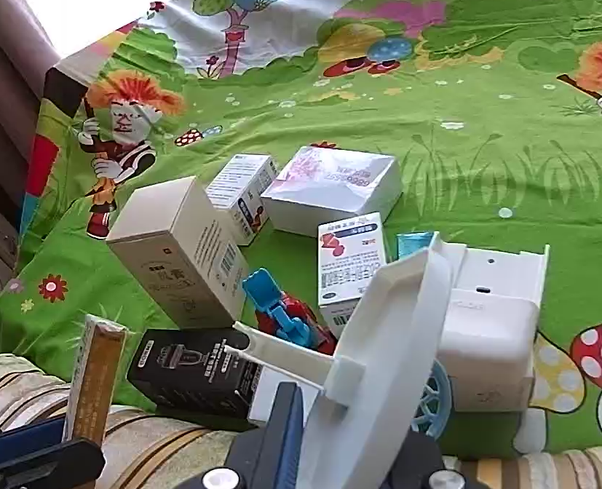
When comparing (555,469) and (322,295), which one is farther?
(322,295)

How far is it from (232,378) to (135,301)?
16.3cm

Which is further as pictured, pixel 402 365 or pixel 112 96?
pixel 112 96

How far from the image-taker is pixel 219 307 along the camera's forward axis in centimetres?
29.0

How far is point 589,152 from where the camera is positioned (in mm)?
309

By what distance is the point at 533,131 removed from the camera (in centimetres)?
34.7

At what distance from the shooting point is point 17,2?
53.4cm

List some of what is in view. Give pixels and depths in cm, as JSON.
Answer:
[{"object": "small white medicine box", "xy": [350, 270], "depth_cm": 25.4}, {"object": "flat white box", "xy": [335, 186], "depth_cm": 31.9}, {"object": "white charger-like block", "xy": [487, 321], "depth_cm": 17.5}]

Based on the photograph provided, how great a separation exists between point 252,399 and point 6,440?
0.133m

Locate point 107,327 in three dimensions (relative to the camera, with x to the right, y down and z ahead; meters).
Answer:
(-0.079, 0.032, 0.168)

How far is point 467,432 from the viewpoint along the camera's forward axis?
205 millimetres

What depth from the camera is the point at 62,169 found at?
48.1 cm

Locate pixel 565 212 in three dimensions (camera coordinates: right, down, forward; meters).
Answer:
(0.186, -0.026, 0.278)

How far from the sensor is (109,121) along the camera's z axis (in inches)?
20.16

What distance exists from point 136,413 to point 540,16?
57.3 centimetres

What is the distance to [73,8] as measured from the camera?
26.55 inches

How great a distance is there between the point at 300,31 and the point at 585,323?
0.511 m

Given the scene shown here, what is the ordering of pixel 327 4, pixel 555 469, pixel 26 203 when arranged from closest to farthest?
pixel 555 469, pixel 26 203, pixel 327 4
